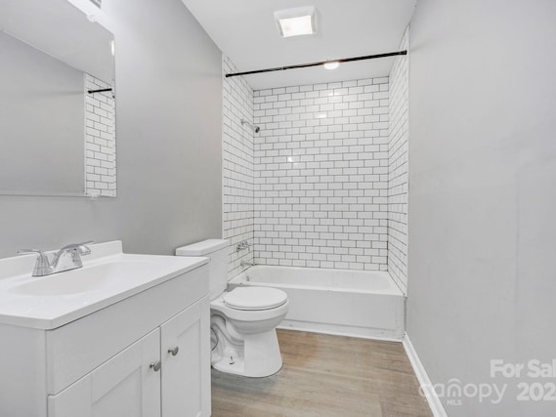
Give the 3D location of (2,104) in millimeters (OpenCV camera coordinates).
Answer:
(-996, -378, 972)

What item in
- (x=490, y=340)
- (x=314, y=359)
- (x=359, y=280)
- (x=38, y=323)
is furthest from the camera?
(x=359, y=280)

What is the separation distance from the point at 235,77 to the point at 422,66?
1.86 m

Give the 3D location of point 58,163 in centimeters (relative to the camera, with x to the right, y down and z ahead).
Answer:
(-95, -20, 117)

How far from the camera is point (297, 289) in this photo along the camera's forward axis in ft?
8.57

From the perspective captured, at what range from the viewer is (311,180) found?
130 inches

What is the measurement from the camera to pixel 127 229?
151 cm

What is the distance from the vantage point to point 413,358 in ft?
6.55

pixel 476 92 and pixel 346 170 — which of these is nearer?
pixel 476 92

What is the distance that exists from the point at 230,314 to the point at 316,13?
2.34 meters

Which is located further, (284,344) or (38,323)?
(284,344)

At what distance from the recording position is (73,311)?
25.9 inches

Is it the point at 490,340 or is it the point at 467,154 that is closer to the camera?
the point at 490,340

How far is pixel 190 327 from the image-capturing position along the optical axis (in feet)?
3.93

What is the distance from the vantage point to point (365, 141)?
3138 millimetres

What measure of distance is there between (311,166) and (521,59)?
2.50 m

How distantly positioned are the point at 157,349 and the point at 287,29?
2.35m

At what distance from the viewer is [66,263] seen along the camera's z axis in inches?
43.6

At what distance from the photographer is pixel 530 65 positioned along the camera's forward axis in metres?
0.79

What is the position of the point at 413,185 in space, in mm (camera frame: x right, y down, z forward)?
(1069, -185, 2105)

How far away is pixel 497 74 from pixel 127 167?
1.74 metres

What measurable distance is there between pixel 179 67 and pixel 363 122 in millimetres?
2090

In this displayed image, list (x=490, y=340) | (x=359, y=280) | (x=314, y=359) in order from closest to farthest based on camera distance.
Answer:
(x=490, y=340)
(x=314, y=359)
(x=359, y=280)
